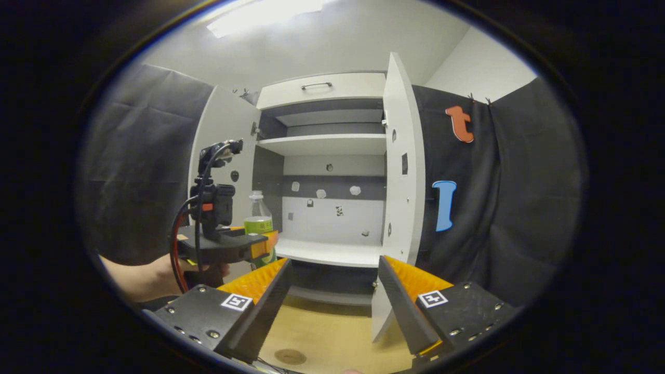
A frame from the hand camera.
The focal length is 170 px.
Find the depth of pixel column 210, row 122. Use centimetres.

32.8 cm.

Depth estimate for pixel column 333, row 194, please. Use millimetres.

768 mm.

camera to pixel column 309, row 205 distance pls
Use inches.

31.2 in.

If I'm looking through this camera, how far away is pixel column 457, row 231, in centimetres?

74.7 cm.

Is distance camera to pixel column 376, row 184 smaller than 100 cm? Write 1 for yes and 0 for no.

1

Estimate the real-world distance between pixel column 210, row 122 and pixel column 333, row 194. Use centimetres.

60.1 cm.

